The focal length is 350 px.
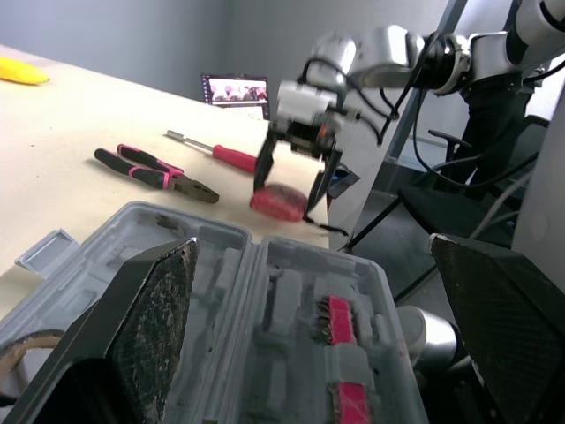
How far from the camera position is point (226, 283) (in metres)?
0.26

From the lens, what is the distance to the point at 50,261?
0.23 m

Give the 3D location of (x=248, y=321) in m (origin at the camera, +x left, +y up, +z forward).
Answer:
(0.025, -0.072, 0.231)

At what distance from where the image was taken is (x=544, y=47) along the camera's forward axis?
0.32 m

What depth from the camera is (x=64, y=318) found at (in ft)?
0.65

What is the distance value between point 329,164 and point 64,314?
0.27m

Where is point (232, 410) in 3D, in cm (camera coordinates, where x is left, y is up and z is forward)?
(2.7, -10.0, 17.6)

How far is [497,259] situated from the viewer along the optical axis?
2.90 inches

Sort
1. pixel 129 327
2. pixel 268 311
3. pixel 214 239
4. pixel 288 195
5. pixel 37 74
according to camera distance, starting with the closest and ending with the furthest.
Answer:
pixel 129 327
pixel 268 311
pixel 214 239
pixel 288 195
pixel 37 74

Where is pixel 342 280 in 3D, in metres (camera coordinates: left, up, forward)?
(-0.049, -0.058, 0.305)

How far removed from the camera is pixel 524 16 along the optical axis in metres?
0.32

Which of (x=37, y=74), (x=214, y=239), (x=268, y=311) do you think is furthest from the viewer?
(x=37, y=74)

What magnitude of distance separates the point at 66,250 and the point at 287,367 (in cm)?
17.1

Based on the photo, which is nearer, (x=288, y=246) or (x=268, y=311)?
(x=268, y=311)

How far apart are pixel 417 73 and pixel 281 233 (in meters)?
0.24

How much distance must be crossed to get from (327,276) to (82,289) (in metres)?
0.19

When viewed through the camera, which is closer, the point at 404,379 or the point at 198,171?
the point at 404,379

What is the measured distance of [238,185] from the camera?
43.5cm

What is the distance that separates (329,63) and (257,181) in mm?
143

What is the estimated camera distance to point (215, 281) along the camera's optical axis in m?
0.26

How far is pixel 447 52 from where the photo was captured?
389 millimetres

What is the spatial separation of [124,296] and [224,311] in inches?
6.88

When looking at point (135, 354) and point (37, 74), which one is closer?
point (135, 354)
